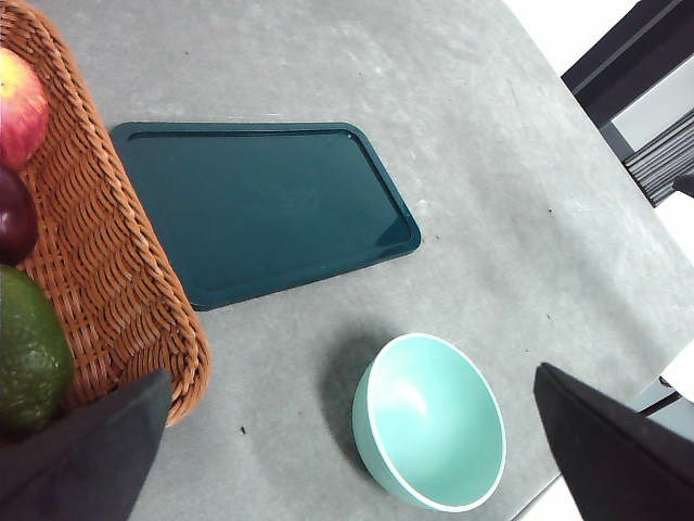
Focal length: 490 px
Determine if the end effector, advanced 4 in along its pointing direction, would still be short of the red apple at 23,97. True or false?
true
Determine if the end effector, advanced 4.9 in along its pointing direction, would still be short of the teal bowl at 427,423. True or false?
true
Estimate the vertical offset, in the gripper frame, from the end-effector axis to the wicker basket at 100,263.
down 1.4 in
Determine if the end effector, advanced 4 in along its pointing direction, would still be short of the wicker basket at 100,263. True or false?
true
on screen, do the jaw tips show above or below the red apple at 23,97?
below
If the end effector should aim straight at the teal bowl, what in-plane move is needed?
right 2.2 in / down 7.2 in
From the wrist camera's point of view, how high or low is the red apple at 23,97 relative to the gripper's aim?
up 2.4 in
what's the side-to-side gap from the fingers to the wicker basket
left 6.1 in
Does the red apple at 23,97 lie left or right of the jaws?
left
